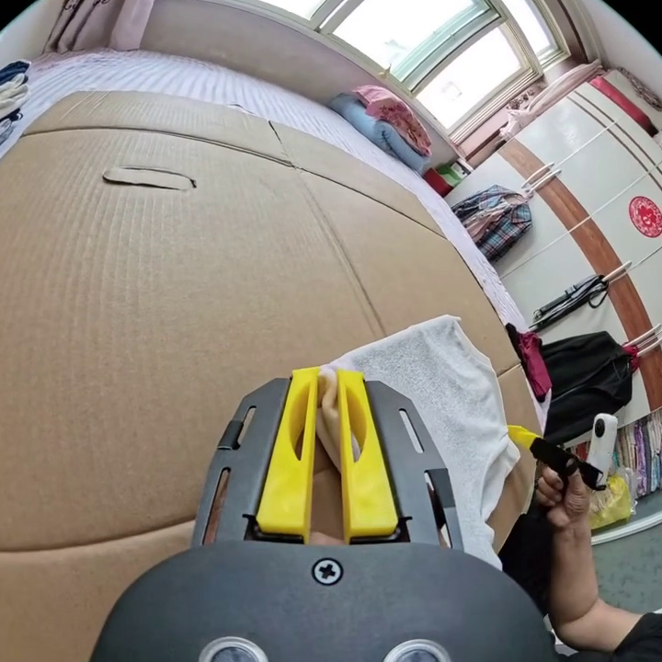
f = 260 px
Operator: I want to know how far point [277, 148] is from point [518, 194]. Measure in centimeters. No need to be exact. Leave out the unit.
Robot: 315
Operator: What's the z-distance of point [330, 349] from the camera (centimeters)? No need to be exact. Leave out the unit.
Robot: 36
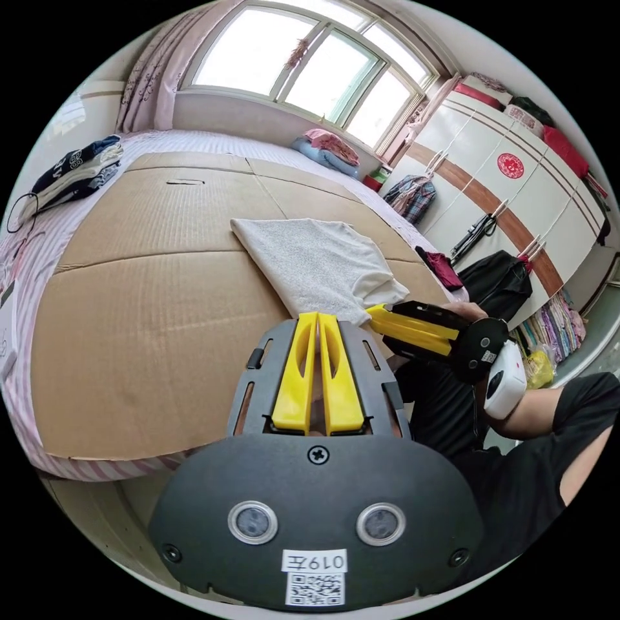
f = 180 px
Operator: I want to know how far point [166, 420] is from point [425, 219]. Measure in centimeters. No need to be exact. Leave out the unit.
Robot: 371
Operator: What's the z-distance of point [263, 165] from the camera (centimeters)? No need to be exact. Leave out the unit.
Robot: 95
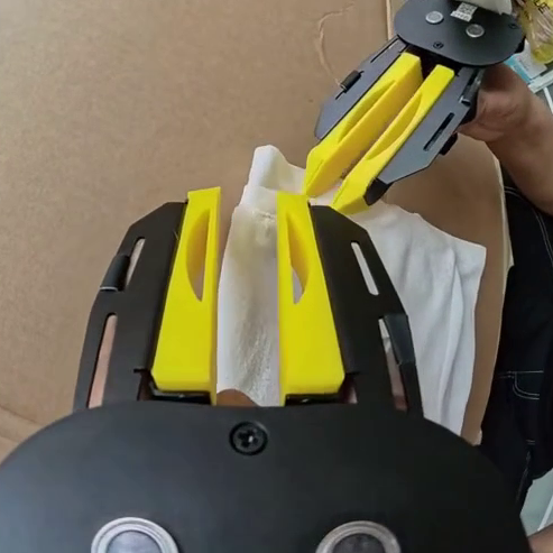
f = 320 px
Operator: I want to know how far point [11, 331] is from point [39, 187]. Measure in centimeters. No need to be exact. Leave out the unit.
Robot: 13
Operator: What's the z-distance of point [39, 187] from the camera (centimeters)? No need to be exact. Leave out the unit.
Robot: 22
